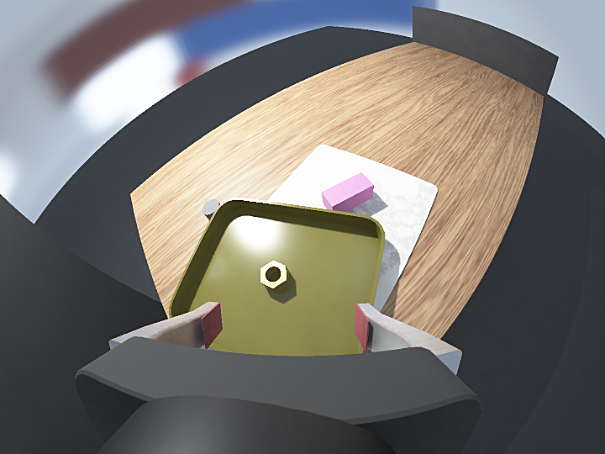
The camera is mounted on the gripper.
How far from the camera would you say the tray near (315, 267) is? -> The camera is 0.353 m from the tray near (315, 267).
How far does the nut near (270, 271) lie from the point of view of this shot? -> Its depth is about 0.353 m.
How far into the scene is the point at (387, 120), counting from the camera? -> Depth: 0.529 m.
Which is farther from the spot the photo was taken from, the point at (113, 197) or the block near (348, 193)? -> The point at (113, 197) is the farther one.
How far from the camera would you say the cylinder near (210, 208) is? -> 0.434 m or so.
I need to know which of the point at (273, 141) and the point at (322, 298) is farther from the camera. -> The farther one is the point at (273, 141).
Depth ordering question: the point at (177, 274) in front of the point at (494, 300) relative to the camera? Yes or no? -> Yes
